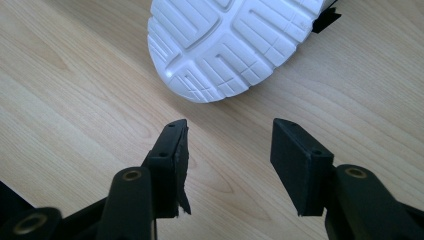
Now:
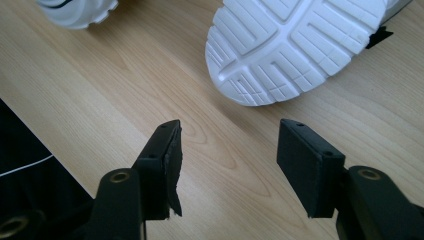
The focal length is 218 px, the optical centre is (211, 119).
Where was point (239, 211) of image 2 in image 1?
[203, 210]
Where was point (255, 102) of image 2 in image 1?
[205, 99]
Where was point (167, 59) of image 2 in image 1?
[112, 55]
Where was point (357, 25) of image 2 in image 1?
[299, 10]
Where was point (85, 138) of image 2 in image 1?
[28, 151]
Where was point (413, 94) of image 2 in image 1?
[365, 75]
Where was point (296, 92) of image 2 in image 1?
[245, 86]
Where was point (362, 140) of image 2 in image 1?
[319, 126]
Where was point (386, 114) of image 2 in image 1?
[341, 98]
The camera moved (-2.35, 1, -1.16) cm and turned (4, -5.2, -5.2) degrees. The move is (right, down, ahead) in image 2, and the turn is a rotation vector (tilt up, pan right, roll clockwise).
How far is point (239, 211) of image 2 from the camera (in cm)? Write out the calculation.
In image 1: (203, 210)
Lens distortion: small
With the camera's turn undone = (203, 210) rotated by (-4, 5.2, 5.2) degrees = (214, 228)
Disparity in x = 214 − 239 = -25 px
Pixels from centre = 214 − 211 = 3 px
Depth = (focal length × move right − pixels from centre × move ahead) / disparity = (218 × (-2.35) − 3 × (-1.16)) / (-25) = (-512.3 − (-3.48)) / (-25) = -508.82 / (-25) = 20.4 cm
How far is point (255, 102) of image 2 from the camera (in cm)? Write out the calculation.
In image 1: (205, 99)
Lens distortion: small
With the camera's turn undone = (205, 99) rotated by (-4, 5.2, 5.2) degrees = (226, 115)
Disparity in x = 226 − 255 = -29 px
Pixels from centre = 226 − 211 = 15 px
Depth = (focal length × move right − pixels from centre × move ahead) / disparity = (218 × (-2.35) − 15 × (-1.16)) / (-29) = (-512.3 − (-17.4)) / (-29) = -494.9 / (-29) = 17.1 cm
